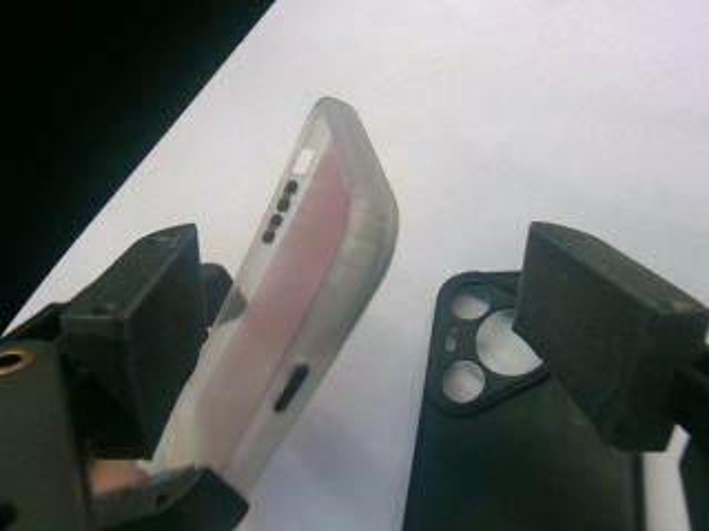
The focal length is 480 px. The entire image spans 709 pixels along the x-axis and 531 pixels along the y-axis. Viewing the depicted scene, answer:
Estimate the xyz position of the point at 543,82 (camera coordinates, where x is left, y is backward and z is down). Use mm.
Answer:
(-101, -264, -98)

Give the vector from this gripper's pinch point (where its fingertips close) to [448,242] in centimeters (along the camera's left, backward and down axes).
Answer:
(-4.4, -13.0, -2.0)

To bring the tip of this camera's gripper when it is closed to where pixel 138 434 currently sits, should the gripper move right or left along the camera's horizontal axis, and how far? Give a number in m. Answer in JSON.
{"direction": "left", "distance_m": 0.037}

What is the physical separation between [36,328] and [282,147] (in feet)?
0.972

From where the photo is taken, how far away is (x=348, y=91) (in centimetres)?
35.5

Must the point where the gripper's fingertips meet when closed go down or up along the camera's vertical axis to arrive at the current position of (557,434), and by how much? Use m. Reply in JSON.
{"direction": "down", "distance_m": 0.050}

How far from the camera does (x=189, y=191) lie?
1.321ft

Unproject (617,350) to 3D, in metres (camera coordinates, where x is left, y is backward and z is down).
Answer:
(-0.044, -0.084, 0.015)

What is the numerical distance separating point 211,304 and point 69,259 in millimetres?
370

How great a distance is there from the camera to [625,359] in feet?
0.269

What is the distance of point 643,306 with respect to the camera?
0.078 meters

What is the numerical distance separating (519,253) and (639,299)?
14.6 cm

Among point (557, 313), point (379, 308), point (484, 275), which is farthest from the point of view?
point (379, 308)

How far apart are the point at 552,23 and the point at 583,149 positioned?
10.0 cm

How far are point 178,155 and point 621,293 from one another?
17.28 inches

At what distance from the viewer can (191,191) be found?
0.401 metres

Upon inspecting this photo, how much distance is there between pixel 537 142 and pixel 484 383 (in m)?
0.128

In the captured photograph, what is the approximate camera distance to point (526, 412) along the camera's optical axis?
177 millimetres

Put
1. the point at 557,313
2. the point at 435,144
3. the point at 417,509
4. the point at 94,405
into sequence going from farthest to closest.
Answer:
1. the point at 435,144
2. the point at 417,509
3. the point at 557,313
4. the point at 94,405

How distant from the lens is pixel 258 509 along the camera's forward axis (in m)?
0.221

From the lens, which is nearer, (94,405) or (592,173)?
(94,405)

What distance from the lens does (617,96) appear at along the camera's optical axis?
237mm

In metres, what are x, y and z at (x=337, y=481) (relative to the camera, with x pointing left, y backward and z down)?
(0.008, -0.209, 0.094)

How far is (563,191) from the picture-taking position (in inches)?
8.86

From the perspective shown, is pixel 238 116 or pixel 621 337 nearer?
pixel 621 337

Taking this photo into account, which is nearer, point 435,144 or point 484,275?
point 484,275

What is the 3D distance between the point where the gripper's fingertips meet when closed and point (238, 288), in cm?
7.8
